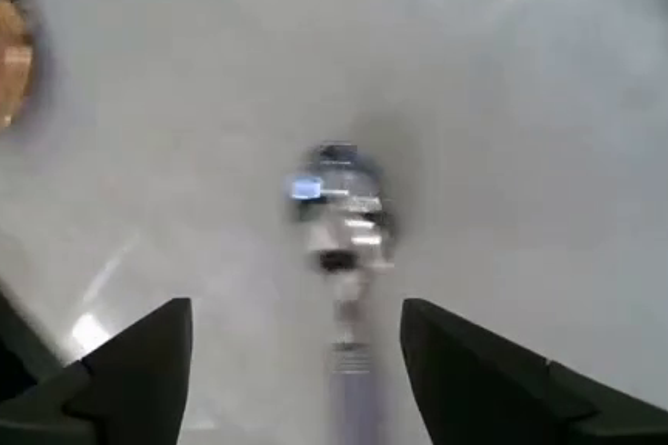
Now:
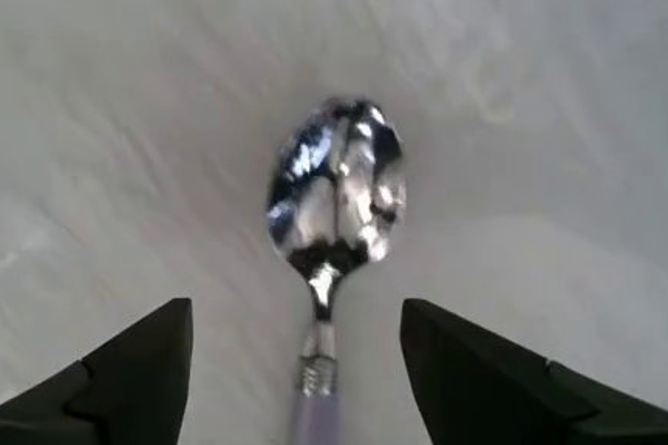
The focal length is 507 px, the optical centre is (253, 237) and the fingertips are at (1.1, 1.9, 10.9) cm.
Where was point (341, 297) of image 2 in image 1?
[366, 297]
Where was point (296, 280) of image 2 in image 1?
[321, 285]
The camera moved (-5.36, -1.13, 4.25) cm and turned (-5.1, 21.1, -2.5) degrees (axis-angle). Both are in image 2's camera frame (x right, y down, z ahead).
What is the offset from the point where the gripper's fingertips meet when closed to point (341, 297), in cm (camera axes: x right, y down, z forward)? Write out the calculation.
In image 1: (366, 297)
Lens distortion: small
Corrected for the turn = (366, 297) rotated by (5.1, -21.1, 2.5) degrees = (175, 251)
Shift in x = 175 − 341 = -166 px
Pixels from centre = 175 − 253 = -78 px
Depth = (focal length × move right − pixels from centre × move ahead) ÷ shift = (507 × (-5.36) − (-78) × 4.25) ÷ (-166) = (-2717.52 − (-331.5)) ÷ (-166) = -2386.02 ÷ (-166) = 14.4 cm
Right of the camera = (x − centre x) × depth ÷ focal length = (341 − 253) × 14.4 ÷ 507 = 2.5 cm
Down from the camera = (y − centre y) × depth ÷ focal length = (297 − 237) × 14.4 ÷ 507 = 1.7 cm
Offset = (right, down, depth) − fingertips = (2.5, 1.7, 14.4) − (1.1, 1.9, 10.9) = (1.4, -0.2, 3.5) cm
Between the fingers? no
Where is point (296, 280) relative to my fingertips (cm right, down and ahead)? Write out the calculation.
In image 1: (321, 285)
Lens distortion: small
Corrected for the turn = (321, 285) rotated by (5.1, -21.1, 2.5) degrees = (130, 239)
Shift in x = 130 − 296 = -166 px
Pixels from centre = 130 − 253 = -123 px
Depth = (focal length × move right − pixels from centre × move ahead) ÷ shift = (507 × (-5.36) − (-123) × 4.25) ÷ (-166) = (-2717.52 − (-522.75)) ÷ (-166) = -2194.77 ÷ (-166) = 13.2 cm
Right of the camera = (x − centre x) × depth ÷ focal length = (296 − 253) × 13.2 ÷ 507 = 1.1 cm
Down from the camera = (y − centre y) × depth ÷ focal length = (280 − 237) × 13.2 ÷ 507 = 1.1 cm
Offset = (right, down, depth) − fingertips = (1.1, 1.1, 13.2) − (1.1, 1.9, 10.9) = (0.0, -0.8, 2.3) cm
Between the fingers? no
